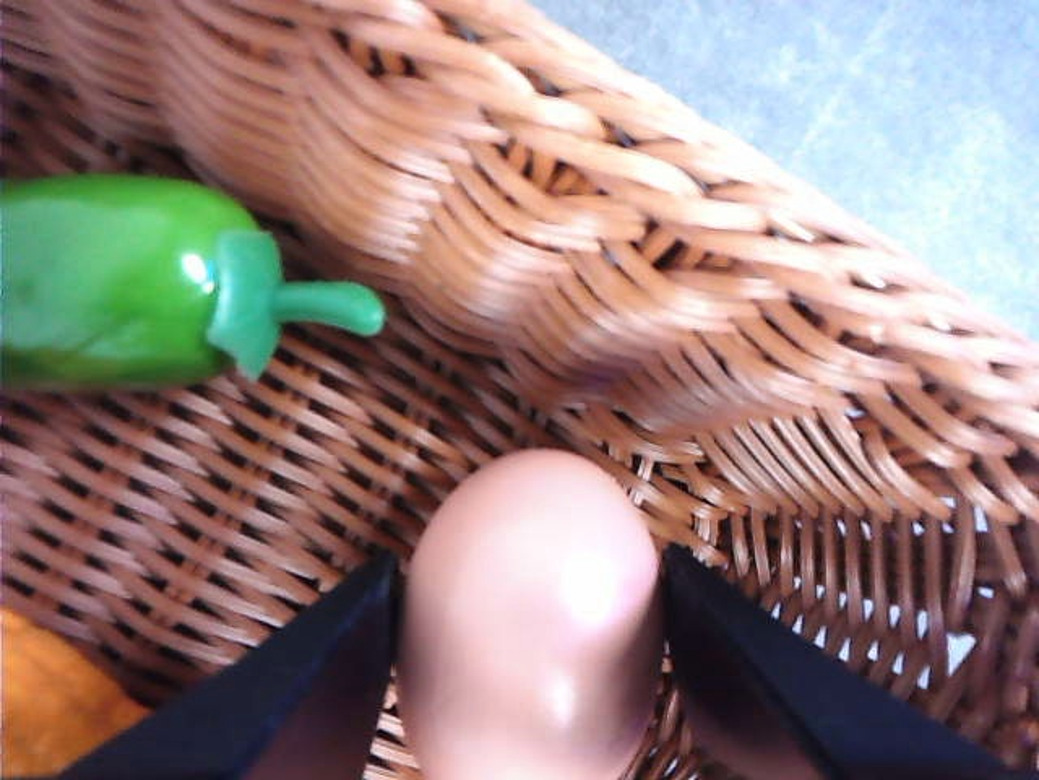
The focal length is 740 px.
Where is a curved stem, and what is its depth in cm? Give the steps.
Position in the image: (331, 304)
Edge pixels: (273, 295), (383, 313)
Apparent size = sqrt((383 - 273)**2 + (313 - 295)**2) = 111 px
Actual size ~ 1.6 cm
Distance from the camera = focal length * actual size / apparent size = 740 * 1.6 / 111 = 10.7 cm
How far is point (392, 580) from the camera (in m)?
0.114
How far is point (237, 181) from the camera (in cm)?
12.0
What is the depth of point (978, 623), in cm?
11.2
